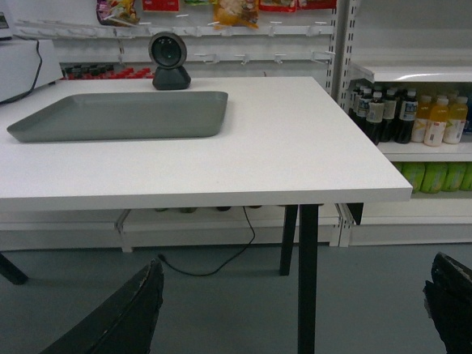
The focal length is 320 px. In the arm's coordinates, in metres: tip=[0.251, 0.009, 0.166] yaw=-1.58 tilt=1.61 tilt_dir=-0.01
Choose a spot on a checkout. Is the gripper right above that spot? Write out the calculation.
Checkout: pixel (283, 159)
Spot straight below the gripper: below the picture
Offset right in the picture ≈ 0.013 m
Offset up in the picture ≈ 0.365 m
Picture right, in the arm's axes = (cos(yaw), sin(yaw)) = (cos(-1.58), sin(-1.58)) = (-0.009, -1.000)
Picture up, in the arm's axes = (-sin(yaw), cos(yaw)) = (1.000, -0.009)
Move = offset right × picture right + offset up × picture up = 0.013 × (-0.009, -1.000) + 0.365 × (1.000, -0.009) = (0.365, -0.016) m
New position = tip + move = (0.251, 0.009) + (0.365, -0.016) = (0.616, -0.007) m
Length of the move = √(0.365² + (-0.016)²) = 0.365 m
Lined up (within 0.02 m)? 0.365 ≥ 0.02, so no
